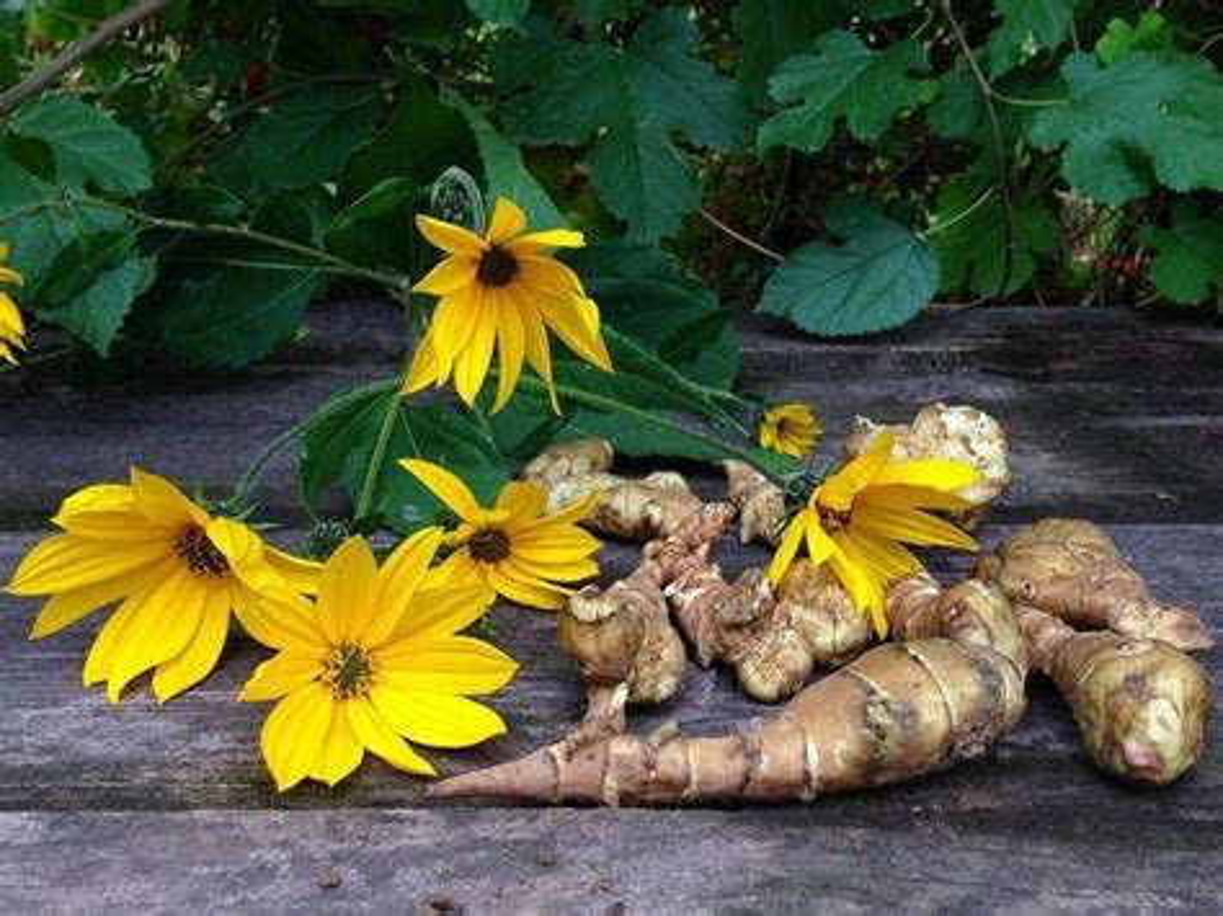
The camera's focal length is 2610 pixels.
Question: Report the depth value at the yellow flower @ (x=375, y=667). Use centimeters. Answer in JSON.
Answer: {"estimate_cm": 70.1}

Question: How wide is the yellow flower @ (x=375, y=667), so I know how far to open the claw? Use centimeters. Answer in JSON.
Answer: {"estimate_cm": 7.1}

Question: Who's farther from the camera here, the pale yellow tuber @ (x=1087, y=584) or the green leaf @ (x=636, y=119)? Answer in JSON.
Answer: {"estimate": "green leaf"}

Question: I'm about to grab the green leaf @ (x=636, y=119). How wide is it? Use centimeters. Answer in JSON.
Answer: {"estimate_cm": 7.9}

Question: Estimate the actual length of the brown tuber @ (x=814, y=728). Use centimeters. Answer in JSON.
Answer: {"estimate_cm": 15.4}

